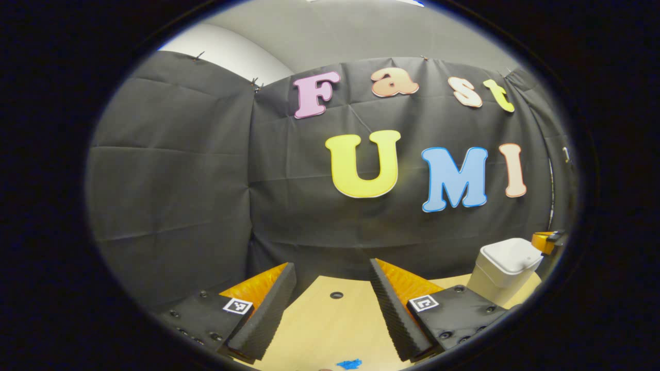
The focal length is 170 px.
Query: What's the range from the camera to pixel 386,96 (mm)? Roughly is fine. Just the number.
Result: 688
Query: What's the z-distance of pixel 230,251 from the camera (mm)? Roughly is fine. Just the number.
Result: 749
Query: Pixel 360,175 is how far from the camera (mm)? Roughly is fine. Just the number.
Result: 751
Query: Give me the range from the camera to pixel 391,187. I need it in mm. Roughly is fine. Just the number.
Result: 706
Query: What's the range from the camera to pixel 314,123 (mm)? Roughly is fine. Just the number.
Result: 800
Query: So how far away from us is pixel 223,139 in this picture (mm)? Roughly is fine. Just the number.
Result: 742
